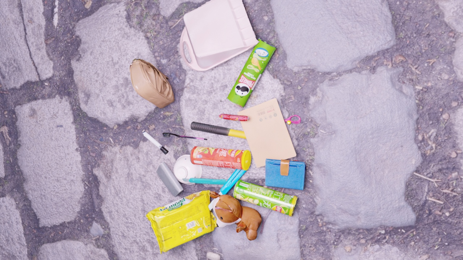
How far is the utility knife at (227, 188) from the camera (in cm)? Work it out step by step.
Opposite edges: (241, 169), (208, 207)
Physical size parallel to the image plane: about 18.3 cm
Apparent size = sqrt((241 - 208)^2 + (207 - 169)^2) = 50 px
Focal length: about 330 px
Distance from the camera = focal length * physical size / apparent size = 330 * 18.3 / 50 = 120.8 cm
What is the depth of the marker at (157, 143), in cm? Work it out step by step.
Opposite edges: (142, 131), (167, 153)
Physical size parallel to the image plane: about 13.0 cm
Apparent size = sqrt((167 - 142)^2 + (153 - 131)^2) = 33 px
Distance from the camera = focal length * physical size / apparent size = 330 * 13.0 / 33 = 130.0 cm
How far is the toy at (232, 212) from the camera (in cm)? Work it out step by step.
Opposite edges: (208, 205), (259, 226)
Physical size parallel to the image plane: about 19.0 cm
Apparent size = sqrt((259 - 208)^2 + (226 - 205)^2) = 55 px
Distance from the camera = focal length * physical size / apparent size = 330 * 19.0 / 55 = 114.0 cm
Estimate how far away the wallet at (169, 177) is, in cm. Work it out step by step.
Opposite edges: (159, 165), (179, 193)
Physical size parallel to the image plane: about 13.4 cm
Apparent size = sqrt((179 - 159)^2 + (193 - 165)^2) = 34 px
Distance from the camera = focal length * physical size / apparent size = 330 * 13.4 / 34 = 130.1 cm
